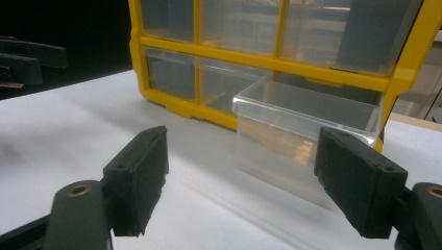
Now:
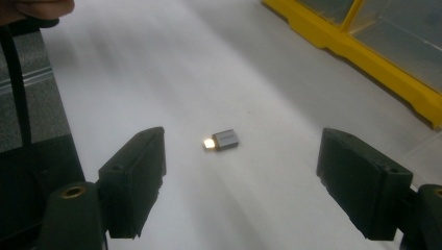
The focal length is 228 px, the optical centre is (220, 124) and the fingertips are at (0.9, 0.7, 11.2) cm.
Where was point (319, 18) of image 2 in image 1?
[183, 100]
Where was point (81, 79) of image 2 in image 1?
out of view
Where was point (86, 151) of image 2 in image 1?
out of view
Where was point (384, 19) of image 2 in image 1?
[225, 94]
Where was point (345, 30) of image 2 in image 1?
[199, 103]
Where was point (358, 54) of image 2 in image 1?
[211, 115]
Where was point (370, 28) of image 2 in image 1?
[217, 100]
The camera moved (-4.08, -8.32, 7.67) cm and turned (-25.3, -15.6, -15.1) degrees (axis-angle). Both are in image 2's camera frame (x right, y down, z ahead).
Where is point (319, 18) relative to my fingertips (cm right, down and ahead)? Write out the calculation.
In image 1: (183, 100)
Lens distortion: small
Without the rotation = (183, 100) rotated by (25.3, 15.6, 15.1) degrees = (269, -16)
Parallax in x = 269 - 319 = -50 px
Pixels from centre = 269 - 220 = 49 px
Depth = (focal length × move right - pixels from centre × move ahead) / parallax = (228 × (-4.08) - 49 × 7.67) / (-50) = (-930.24 - 375.83) / (-50) = -1306.07 / (-50) = 26.1 cm
Right of the camera ≈ 11.5 cm
Down from the camera ≈ -12.4 cm
Offset = (right, down, depth) - fingertips = (11.5, -12.4, 26.1) - (0.9, 0.7, 11.2) = (10.6, -13.1, 14.9) cm
Between the fingers? no
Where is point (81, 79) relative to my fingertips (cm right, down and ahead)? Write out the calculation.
In image 1: out of view, so can't triangulate
Depth by eye ≈ 22.3 cm
Right of the camera = (x - centre x) × depth / focal length = (81 - 220) × 22.3 / 228 = -13.6 cm
Down from the camera = (y - centre y) × depth / focal length = (79 - 124) × 22.3 / 228 = -4.4 cm
Offset = (right, down, depth) - fingertips = (-13.6, -4.4, 22.3) - (0.9, 0.7, 11.2) = (-14.5, -5.1, 11.1) cm
Between the fingers? no
